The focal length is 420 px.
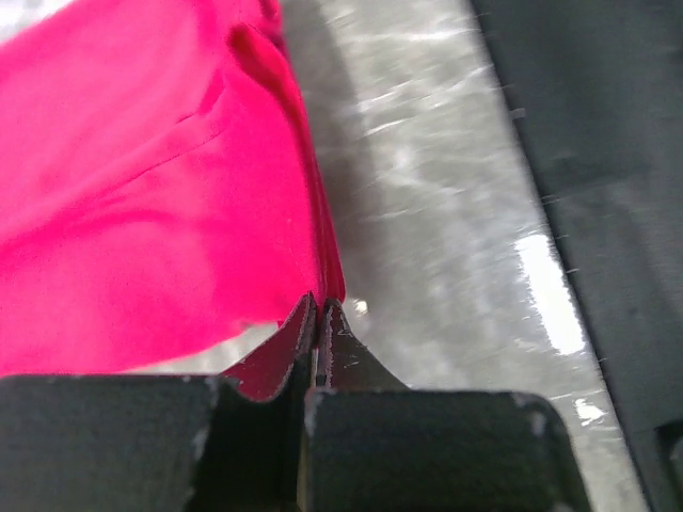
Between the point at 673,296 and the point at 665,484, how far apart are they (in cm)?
8.2

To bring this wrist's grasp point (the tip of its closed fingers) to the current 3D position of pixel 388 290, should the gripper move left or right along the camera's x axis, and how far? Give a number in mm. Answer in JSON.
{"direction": "right", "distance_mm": 30}

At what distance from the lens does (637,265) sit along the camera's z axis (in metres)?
0.17

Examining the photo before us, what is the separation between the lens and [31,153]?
24.5 cm

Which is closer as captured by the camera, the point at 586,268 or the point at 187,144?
the point at 586,268

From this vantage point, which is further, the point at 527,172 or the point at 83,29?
the point at 83,29

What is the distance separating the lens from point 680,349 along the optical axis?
17.3 centimetres

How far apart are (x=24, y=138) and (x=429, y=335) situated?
10.25 inches

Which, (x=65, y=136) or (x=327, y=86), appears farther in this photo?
(x=65, y=136)

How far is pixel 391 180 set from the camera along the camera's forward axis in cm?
20.0

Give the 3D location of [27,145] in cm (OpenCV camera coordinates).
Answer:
(-18.7, -6.8, 24.6)

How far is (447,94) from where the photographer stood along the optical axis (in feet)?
0.63

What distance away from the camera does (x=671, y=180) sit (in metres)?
0.17

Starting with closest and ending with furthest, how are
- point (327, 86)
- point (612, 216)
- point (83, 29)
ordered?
point (612, 216) → point (327, 86) → point (83, 29)

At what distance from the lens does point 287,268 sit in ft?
0.68

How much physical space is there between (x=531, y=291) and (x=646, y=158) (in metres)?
0.07

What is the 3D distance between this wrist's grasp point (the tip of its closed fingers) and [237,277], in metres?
0.08

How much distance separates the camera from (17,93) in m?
0.25

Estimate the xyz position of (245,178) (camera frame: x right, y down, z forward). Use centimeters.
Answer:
(-4.7, -4.0, 20.9)

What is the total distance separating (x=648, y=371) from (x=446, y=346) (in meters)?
0.08

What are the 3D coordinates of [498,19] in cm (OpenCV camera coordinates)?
(7.1, -10.7, 18.5)

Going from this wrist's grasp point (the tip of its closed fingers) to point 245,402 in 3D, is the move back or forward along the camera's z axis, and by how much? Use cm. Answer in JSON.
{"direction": "back", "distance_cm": 10.9}

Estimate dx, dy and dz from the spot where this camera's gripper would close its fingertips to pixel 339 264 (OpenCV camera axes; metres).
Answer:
(0.006, -0.015, 0.054)

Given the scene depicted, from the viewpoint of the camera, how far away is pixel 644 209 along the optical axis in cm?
17.3

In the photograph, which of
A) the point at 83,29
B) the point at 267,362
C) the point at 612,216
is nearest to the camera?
the point at 267,362

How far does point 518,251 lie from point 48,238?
0.26 meters

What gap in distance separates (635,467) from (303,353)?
17.7cm
